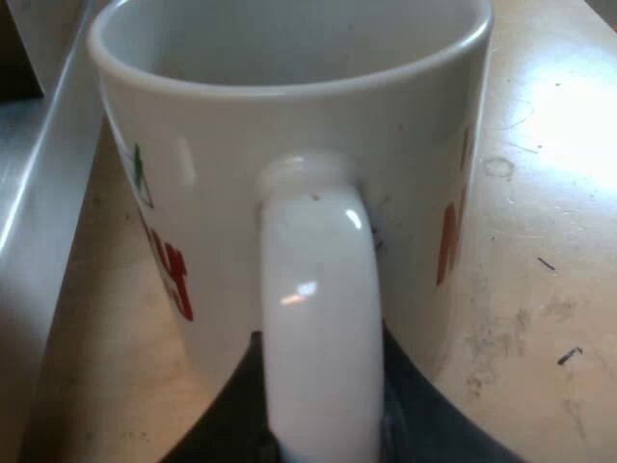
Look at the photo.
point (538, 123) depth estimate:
10.4 inches.
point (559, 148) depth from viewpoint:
9.9 inches.
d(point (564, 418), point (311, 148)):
4.5 inches.
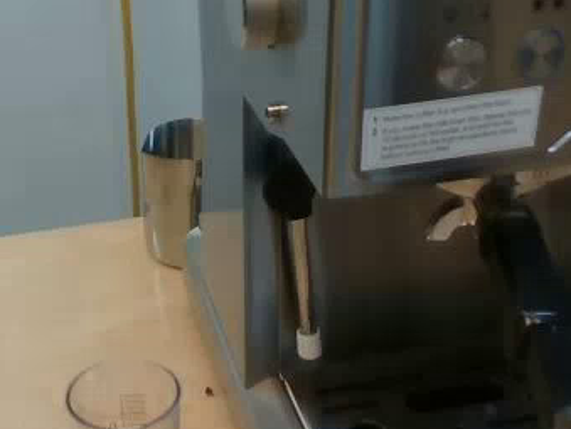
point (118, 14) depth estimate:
49.0 inches.
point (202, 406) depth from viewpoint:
24.1 inches.
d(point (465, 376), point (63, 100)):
32.6 inches.
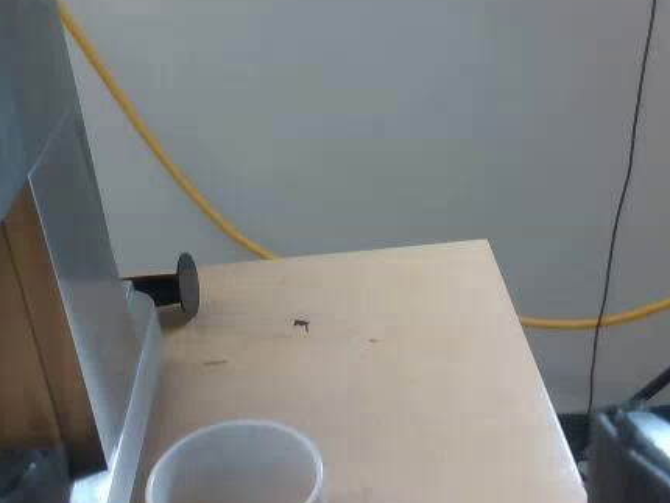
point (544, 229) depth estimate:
49.1 inches.
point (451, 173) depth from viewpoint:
47.5 inches.
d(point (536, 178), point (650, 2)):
9.5 inches.
